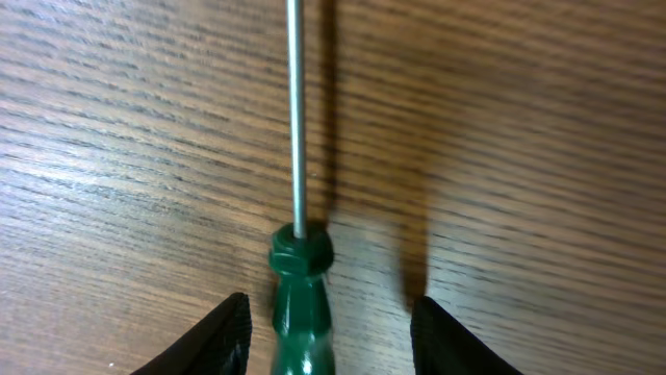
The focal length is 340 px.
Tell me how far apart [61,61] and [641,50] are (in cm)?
11.8

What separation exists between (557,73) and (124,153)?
97mm

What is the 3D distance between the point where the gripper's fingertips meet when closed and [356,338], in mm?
18

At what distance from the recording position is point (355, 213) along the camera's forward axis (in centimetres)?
8.5

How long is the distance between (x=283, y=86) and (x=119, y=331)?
0.322ft

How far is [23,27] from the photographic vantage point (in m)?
0.069

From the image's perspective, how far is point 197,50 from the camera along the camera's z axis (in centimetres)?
6.9

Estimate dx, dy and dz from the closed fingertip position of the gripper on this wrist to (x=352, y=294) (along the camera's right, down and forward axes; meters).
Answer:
(0.007, -0.004, 0.002)

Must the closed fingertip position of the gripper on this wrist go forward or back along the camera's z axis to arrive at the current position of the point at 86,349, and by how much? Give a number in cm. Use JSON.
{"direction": "forward", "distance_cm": 2.0}

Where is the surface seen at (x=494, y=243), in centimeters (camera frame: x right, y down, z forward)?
(4.3, 1.5, 8.7)

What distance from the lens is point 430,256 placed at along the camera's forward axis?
90mm

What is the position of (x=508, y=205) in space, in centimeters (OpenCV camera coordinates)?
(4.3, 0.5, 8.2)

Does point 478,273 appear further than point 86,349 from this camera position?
No

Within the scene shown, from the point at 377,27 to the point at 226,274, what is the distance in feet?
0.244

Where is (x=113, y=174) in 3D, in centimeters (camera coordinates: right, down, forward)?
(-5.3, -0.3, 8.3)

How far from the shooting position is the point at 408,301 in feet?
0.318

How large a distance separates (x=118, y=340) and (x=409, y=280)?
3.84 inches

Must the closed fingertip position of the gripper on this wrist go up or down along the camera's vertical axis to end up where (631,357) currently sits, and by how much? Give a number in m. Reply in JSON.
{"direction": "down", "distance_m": 0.018}

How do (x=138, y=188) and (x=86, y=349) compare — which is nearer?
(x=138, y=188)

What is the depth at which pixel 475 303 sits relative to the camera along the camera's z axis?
0.096 metres

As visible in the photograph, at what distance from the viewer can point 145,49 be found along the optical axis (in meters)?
0.069

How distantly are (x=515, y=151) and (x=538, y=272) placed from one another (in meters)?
0.037

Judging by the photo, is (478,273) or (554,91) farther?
(478,273)

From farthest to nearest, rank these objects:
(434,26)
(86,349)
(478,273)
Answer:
1. (86,349)
2. (478,273)
3. (434,26)

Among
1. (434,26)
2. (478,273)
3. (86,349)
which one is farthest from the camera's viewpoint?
(86,349)

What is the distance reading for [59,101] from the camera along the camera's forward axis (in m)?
0.075

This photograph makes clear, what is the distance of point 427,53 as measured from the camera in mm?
67
